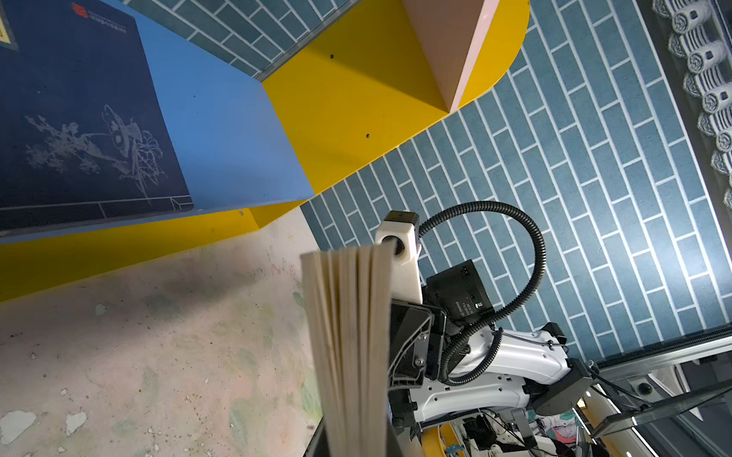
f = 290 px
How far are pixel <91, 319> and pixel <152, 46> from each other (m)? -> 0.256 m
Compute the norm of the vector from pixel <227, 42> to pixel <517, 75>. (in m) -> 0.649 m
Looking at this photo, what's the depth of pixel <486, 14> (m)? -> 0.199 m
